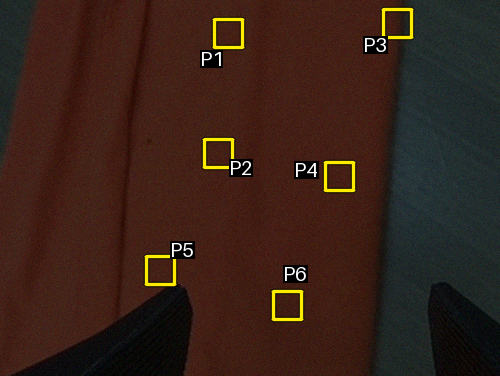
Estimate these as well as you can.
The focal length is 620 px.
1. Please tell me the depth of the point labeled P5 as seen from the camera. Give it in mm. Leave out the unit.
353
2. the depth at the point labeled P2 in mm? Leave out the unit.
351
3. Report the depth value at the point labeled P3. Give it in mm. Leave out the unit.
318
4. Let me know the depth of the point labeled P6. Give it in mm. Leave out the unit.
319
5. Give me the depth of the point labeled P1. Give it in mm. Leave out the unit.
360
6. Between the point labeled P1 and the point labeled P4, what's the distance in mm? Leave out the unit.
108
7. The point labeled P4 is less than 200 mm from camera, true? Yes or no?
no
